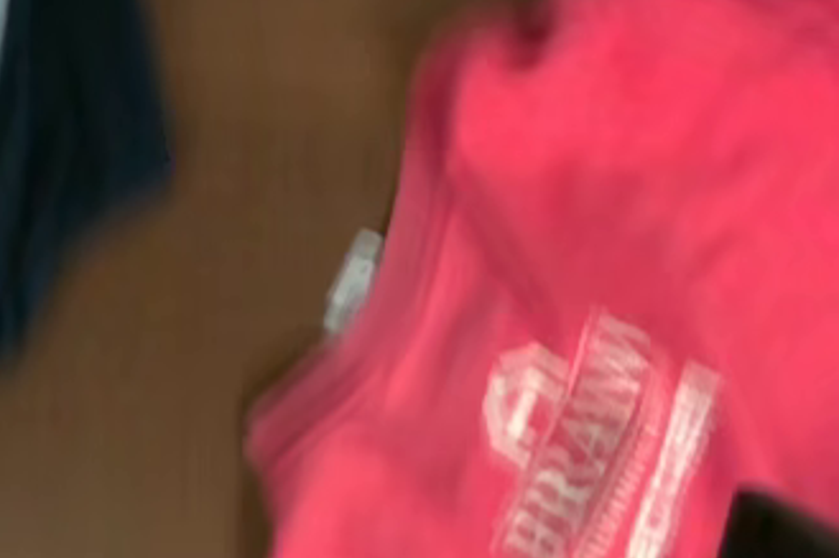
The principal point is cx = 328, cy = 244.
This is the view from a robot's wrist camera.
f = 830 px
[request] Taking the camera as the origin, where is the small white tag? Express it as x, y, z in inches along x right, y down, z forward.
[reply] (0.4, 0.8, 14.2)
